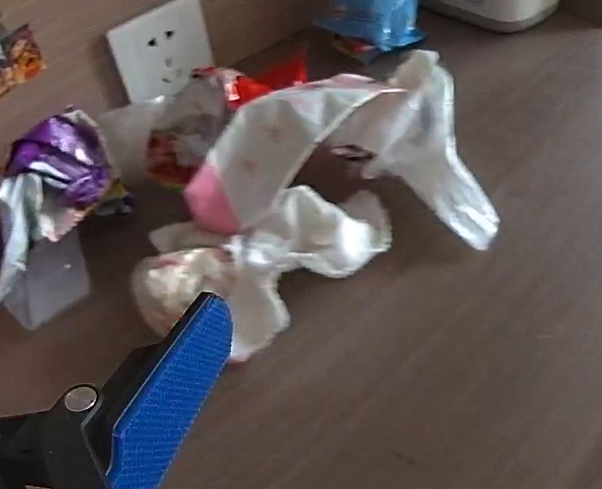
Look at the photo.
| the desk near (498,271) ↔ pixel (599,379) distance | 7.9 centimeters |
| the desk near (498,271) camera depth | 23.5 centimeters |
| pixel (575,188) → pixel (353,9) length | 23.1 centimeters |
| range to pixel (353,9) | 36.1 centimeters |
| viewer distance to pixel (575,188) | 25.7 centimeters |
